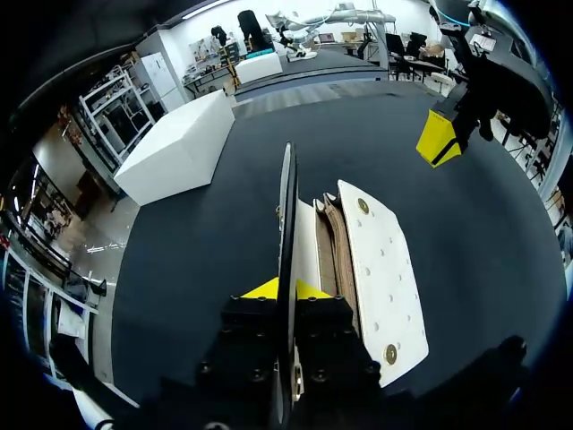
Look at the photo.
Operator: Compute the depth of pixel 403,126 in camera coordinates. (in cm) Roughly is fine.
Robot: 44 cm
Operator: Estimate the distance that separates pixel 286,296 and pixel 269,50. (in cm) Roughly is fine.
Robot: 257 cm
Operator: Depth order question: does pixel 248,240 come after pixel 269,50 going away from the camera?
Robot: no
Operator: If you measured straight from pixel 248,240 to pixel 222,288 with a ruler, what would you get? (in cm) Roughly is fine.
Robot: 10 cm
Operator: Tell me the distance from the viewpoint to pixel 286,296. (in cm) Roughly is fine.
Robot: 9 cm
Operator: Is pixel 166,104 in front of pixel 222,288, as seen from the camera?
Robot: no
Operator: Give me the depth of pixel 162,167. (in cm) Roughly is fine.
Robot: 40 cm
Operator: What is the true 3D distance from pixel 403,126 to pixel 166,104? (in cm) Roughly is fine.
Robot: 518 cm
